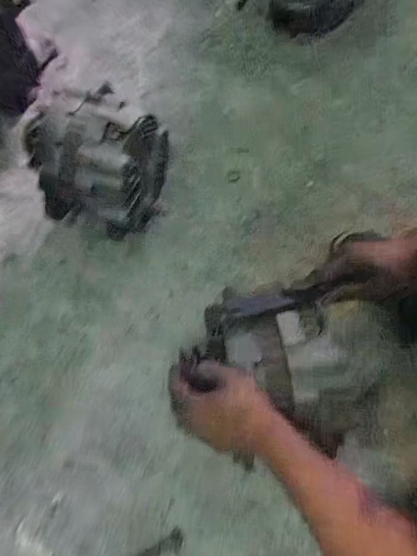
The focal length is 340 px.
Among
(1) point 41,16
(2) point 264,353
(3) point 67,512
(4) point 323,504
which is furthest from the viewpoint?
(1) point 41,16

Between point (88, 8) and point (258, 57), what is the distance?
0.465 metres

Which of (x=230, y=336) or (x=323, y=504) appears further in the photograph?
(x=230, y=336)

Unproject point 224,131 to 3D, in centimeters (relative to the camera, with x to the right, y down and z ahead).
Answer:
(3.1, -28.3, 66.0)

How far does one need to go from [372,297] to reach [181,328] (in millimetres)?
300

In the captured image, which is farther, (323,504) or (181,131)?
(181,131)

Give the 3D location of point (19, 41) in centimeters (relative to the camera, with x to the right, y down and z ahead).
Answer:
(-32.2, -40.3, 58.3)

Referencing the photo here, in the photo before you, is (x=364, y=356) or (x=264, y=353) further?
(x=364, y=356)

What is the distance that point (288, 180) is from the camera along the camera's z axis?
0.632 m

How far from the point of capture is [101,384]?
1.837 feet

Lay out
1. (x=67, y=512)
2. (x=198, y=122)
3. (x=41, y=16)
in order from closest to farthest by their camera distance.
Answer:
(x=67, y=512)
(x=198, y=122)
(x=41, y=16)

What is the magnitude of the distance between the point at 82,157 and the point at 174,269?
229mm

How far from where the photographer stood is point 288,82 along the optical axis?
2.302 ft

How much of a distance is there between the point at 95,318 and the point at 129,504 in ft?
0.938

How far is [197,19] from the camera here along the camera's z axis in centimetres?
72.2

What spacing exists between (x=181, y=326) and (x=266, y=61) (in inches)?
22.40

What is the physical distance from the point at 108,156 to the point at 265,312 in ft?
0.983

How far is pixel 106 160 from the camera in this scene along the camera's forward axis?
47.2 centimetres

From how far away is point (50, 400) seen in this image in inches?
21.75

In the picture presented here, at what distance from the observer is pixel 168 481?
521mm

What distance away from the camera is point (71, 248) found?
0.613 metres

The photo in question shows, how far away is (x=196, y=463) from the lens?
1.743 ft

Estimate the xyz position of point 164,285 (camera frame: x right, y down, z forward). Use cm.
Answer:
(-7.6, 1.2, 59.4)
